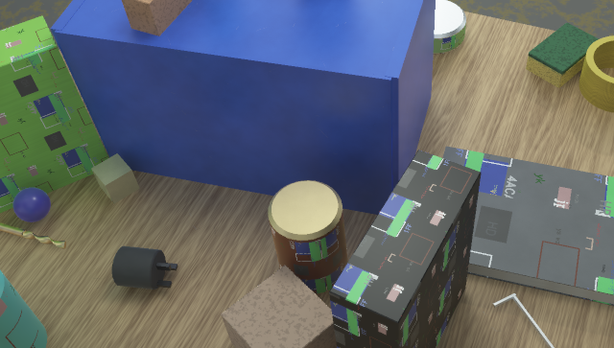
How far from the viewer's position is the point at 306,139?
30.74 inches

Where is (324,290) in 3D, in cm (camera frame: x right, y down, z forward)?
(1.9, 12.4, 78.3)

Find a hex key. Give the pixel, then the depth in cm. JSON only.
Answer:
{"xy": [528, 316], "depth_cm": 74.3}

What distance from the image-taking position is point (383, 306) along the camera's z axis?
0.551 meters

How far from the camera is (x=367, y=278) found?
56.8 centimetres

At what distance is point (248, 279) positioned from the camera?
810 mm

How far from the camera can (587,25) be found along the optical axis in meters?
2.055

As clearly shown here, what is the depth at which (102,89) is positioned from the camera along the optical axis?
2.688 ft

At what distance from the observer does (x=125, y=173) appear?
2.883ft

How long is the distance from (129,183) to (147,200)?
0.029 metres

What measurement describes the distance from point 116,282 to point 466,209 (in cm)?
39.0

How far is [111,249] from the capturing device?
85.3 cm

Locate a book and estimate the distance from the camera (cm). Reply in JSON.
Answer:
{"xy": [556, 228], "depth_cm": 78.7}

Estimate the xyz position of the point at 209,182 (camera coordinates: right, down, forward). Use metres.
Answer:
(-0.117, 0.010, 0.899)

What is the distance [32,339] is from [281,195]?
0.286 m

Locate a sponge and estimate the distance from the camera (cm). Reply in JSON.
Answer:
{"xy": [560, 55], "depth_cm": 94.4}
